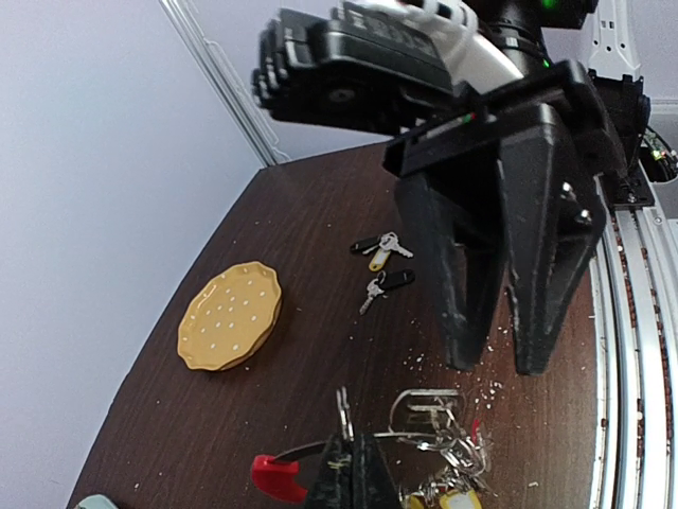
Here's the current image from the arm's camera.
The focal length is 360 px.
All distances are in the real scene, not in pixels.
| distance between point (395, 404) and point (561, 450) | 6.6 in |
| point (561, 450) depth (from camera) | 9.5 in |
| range to point (325, 185) | 26.8 in |
| depth reading for point (405, 310) | 16.2 in |
| camera depth of point (594, 337) | 11.4 in |
| measured depth of point (624, 125) | 12.7 in |
